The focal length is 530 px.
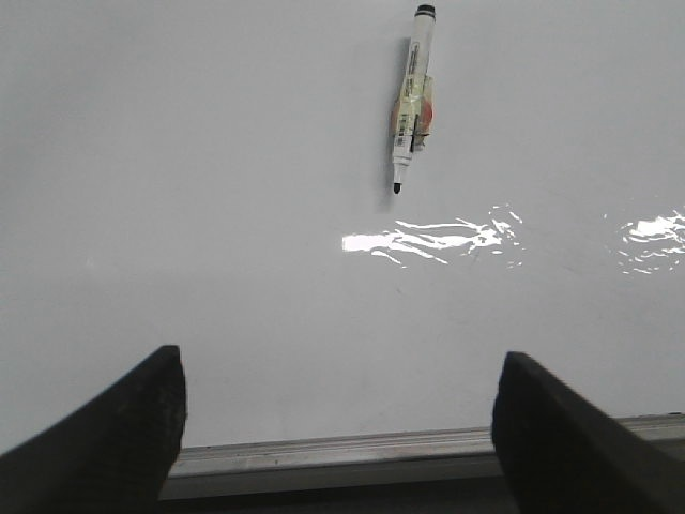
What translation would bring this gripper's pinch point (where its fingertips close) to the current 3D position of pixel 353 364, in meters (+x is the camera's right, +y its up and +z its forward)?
(0.008, -0.062, 0.272)

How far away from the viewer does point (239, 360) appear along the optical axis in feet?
1.257

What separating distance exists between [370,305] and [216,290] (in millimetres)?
114

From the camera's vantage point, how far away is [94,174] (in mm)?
385

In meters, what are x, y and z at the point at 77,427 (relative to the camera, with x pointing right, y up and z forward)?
(-0.040, -0.029, 0.080)

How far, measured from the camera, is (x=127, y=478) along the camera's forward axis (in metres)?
0.086

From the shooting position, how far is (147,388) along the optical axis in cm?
9.3

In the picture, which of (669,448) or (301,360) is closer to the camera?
(301,360)

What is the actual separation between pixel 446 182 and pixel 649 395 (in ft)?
0.726

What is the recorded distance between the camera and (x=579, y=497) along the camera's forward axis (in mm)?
80

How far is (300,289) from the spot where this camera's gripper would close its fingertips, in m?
0.274

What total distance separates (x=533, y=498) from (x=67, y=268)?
36.7 cm

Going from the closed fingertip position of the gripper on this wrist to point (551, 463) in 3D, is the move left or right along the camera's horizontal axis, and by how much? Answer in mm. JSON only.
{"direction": "right", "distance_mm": 35}

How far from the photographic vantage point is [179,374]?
107 mm

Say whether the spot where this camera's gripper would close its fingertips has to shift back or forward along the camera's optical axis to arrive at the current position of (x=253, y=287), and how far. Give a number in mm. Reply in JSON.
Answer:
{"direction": "forward", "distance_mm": 271}

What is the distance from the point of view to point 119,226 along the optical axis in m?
0.384

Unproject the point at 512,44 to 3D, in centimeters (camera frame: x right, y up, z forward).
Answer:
(13.0, 14.7, 40.8)

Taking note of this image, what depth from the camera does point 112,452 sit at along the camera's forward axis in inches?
3.13

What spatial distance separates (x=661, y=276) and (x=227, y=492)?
1.190ft

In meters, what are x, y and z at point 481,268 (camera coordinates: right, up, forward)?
(0.104, -0.025, 0.398)

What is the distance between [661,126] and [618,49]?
0.224 ft

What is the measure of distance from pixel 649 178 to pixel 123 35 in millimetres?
409

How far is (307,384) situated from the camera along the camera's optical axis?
1.264ft

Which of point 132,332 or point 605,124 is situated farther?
point 605,124
